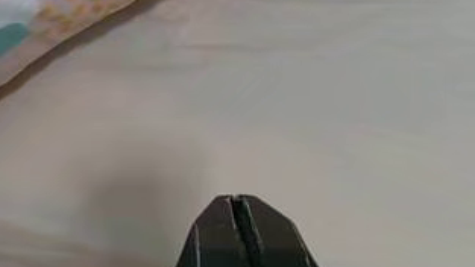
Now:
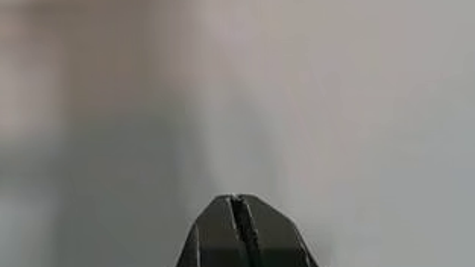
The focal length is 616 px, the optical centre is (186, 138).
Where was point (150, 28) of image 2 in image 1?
[289, 52]
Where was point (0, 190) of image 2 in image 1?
[176, 149]
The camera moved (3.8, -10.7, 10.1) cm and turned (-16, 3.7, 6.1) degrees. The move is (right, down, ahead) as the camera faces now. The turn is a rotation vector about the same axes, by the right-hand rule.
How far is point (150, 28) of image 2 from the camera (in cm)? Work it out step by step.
In image 1: (289, 52)
Lens distortion: small
Corrected for the turn = (289, 52) rotated by (16, -3.7, -6.1) degrees = (235, -143)
Disparity in y = -143 - 28 = -171 px
Pixels from centre = -143 - 138 = -281 px
Depth = (focal length · move down - pixels from centre · move ahead) / disparity = (616 · (-10.7) - (-281) · 10.1) / (-171) = (-6591.2 - (-2838.1)) / (-171) = -3753.1 / (-171) = 21.9 cm
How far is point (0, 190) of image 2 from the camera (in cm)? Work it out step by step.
In image 1: (176, 149)
Lens distortion: small
Corrected for the turn = (176, 149) rotated by (16, -3.7, -6.1) degrees = (127, -24)
Disparity in y = -24 - 190 = -214 px
Pixels from centre = -24 - 138 = -162 px
Depth = (focal length · move down - pixels from centre · move ahead) / disparity = (616 · (-10.7) - (-162) · 10.1) / (-214) = (-6591.2 - (-1636.2)) / (-214) = -4955 / (-214) = 23.2 cm
